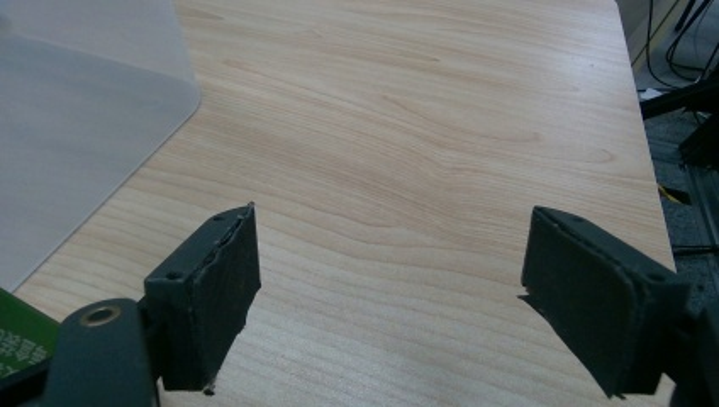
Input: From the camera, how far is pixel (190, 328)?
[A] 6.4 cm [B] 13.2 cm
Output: [A]
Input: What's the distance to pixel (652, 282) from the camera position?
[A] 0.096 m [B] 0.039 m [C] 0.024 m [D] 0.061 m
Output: [D]
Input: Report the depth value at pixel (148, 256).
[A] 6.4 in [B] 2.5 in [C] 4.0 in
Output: [A]
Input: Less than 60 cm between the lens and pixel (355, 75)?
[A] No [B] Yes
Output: [B]
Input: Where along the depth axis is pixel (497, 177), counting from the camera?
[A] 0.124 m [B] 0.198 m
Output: [B]
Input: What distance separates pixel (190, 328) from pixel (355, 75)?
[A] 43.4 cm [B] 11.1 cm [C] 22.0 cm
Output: [C]
